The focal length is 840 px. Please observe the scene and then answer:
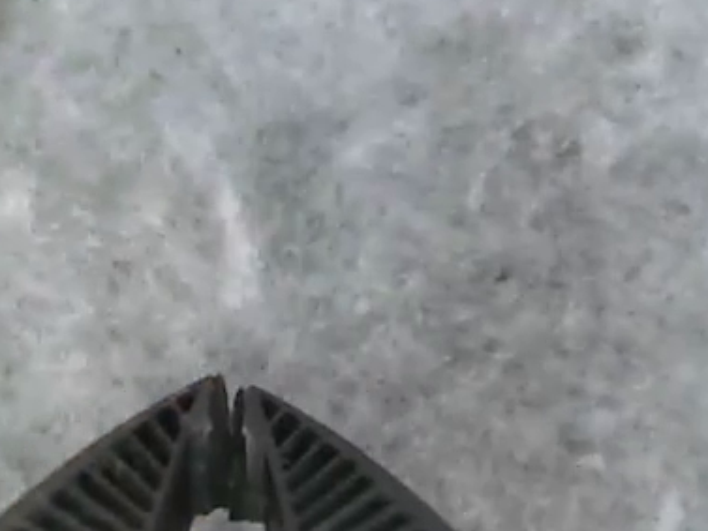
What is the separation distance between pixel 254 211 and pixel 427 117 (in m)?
0.038

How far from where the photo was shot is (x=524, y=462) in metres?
0.157

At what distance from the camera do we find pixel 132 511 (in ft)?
0.332

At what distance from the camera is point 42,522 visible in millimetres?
96

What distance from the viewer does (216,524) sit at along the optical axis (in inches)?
5.44

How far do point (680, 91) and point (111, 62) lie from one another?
11.2 centimetres

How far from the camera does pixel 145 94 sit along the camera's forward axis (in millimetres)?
140

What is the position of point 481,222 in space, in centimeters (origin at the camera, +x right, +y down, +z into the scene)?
(2.4, -0.8, 15.8)

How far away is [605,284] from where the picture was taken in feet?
0.544

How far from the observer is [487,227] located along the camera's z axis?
159 millimetres

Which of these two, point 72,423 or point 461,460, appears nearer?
point 72,423

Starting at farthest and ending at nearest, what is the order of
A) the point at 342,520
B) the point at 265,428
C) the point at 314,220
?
the point at 314,220 → the point at 265,428 → the point at 342,520

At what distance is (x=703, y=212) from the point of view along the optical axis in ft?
0.573

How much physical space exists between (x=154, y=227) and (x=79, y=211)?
12 millimetres

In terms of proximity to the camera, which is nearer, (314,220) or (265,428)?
(265,428)

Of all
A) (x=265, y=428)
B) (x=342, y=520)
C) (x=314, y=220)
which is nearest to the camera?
(x=342, y=520)

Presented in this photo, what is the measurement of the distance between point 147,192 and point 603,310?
0.290 feet

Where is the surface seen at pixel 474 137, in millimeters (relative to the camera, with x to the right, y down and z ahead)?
(22, -24, 160)

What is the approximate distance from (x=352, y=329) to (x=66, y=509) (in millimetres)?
62

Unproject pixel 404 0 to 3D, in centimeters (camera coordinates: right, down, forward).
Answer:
(0.9, -4.9, 15.8)

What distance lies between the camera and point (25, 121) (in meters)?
0.133

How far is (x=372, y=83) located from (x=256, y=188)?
0.097 ft

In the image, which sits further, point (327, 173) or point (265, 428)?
point (327, 173)
